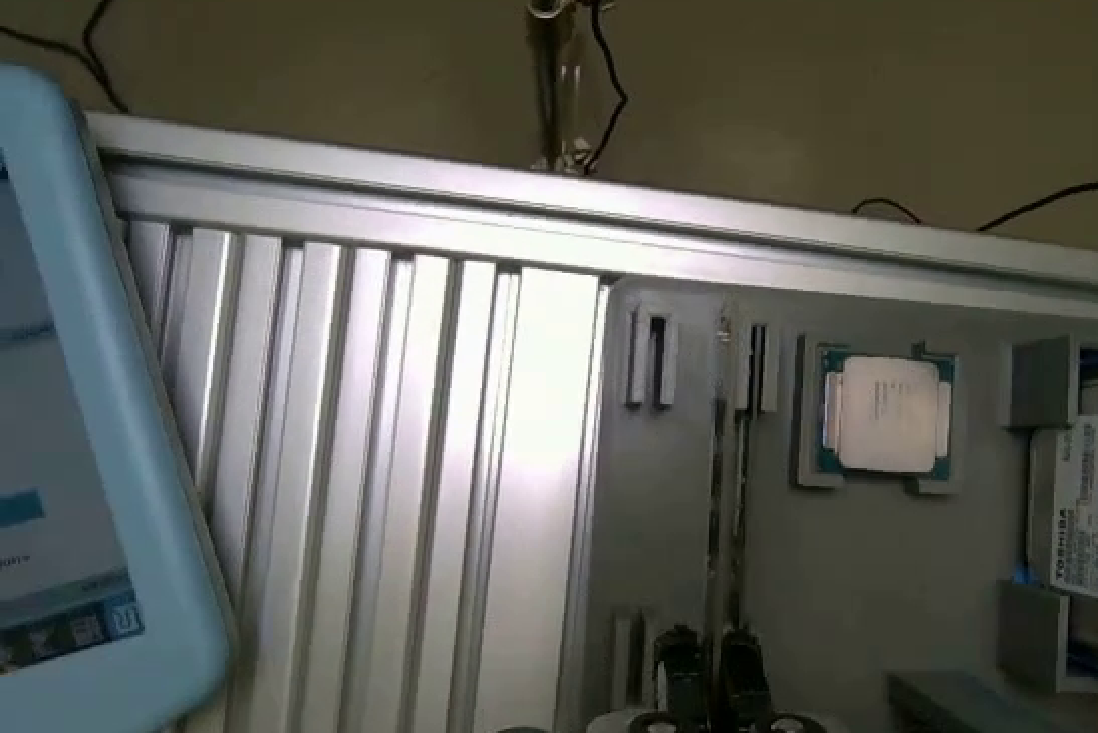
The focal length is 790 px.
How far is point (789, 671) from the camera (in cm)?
29.6
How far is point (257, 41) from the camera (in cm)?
112.1
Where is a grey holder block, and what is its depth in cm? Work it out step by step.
Pixel: (1040, 398)
Edge pixels: (1040, 340), (1040, 426)
Size in the image = 426 − 340 = 86 px
True size ≈ 3.2 cm
Distance from the camera = focal length × true size ÷ size in the image = 790 × 3.2 ÷ 86 = 29.4 cm
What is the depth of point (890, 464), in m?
0.289
